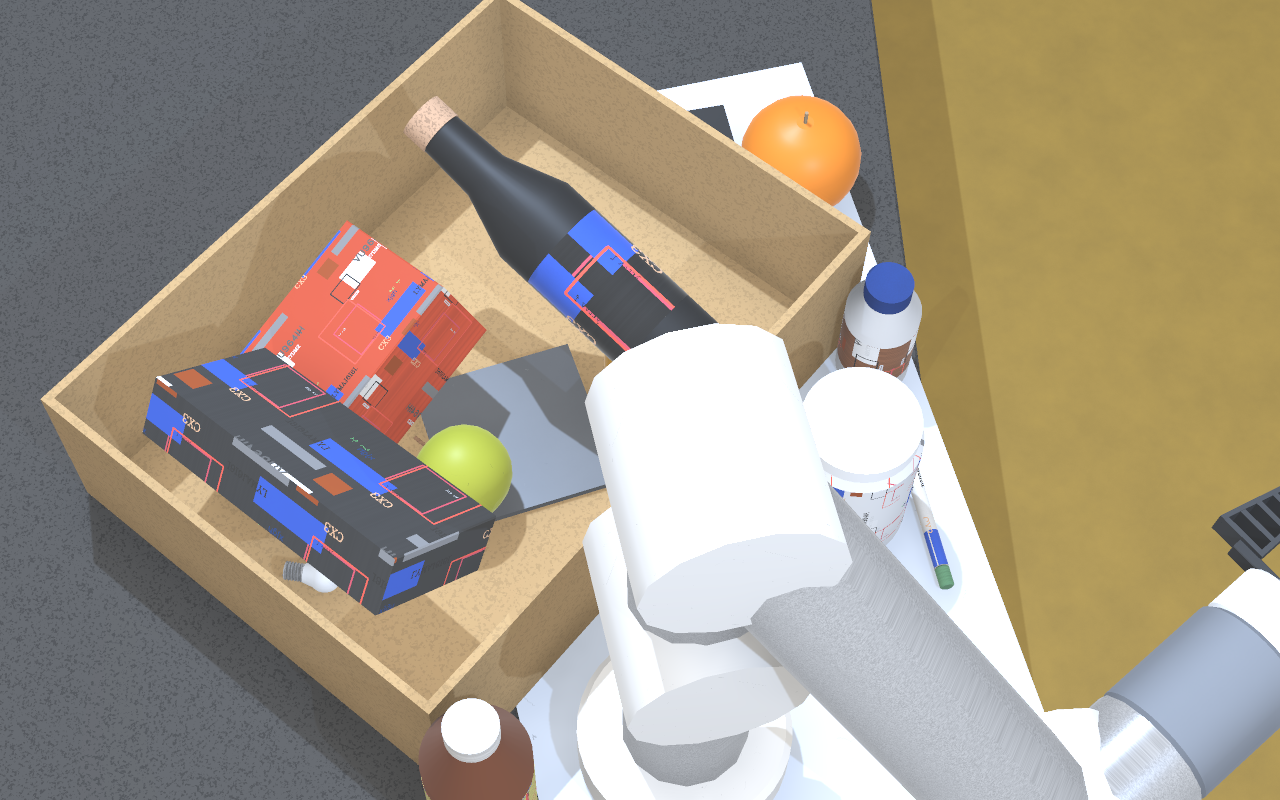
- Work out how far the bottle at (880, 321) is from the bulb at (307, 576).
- Around 0.38 metres.
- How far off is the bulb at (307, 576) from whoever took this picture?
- Depth: 1.21 metres.
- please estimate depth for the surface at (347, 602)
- Roughly 1.22 metres.
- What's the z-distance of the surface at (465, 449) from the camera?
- 1.19 metres or so.
